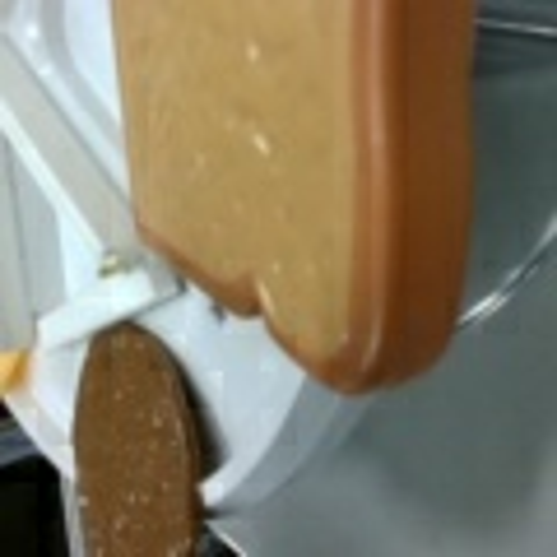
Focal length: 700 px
- Which lies at a shorter distance from the camera: point (16, 239) or point (308, 299)?
- point (308, 299)
- The patty at (132, 452) or point (378, 285): which one is farther away from the camera?
- the patty at (132, 452)
- depth of point (503, 67) relative to point (415, 30), how much more
In centimeters, please.
- 10.6 cm
- Tell me how far into the scene point (141, 71) sits, measured from the camera. In centimeters, please.
- 11.9 cm
- From where this photo was taken, how far away is point (290, 174)? In centimeters, please.
- 8.3 cm
- Tell me how far it is between point (141, 71) and the patty at (132, 452). In centimeters, please.
- 9.8 cm
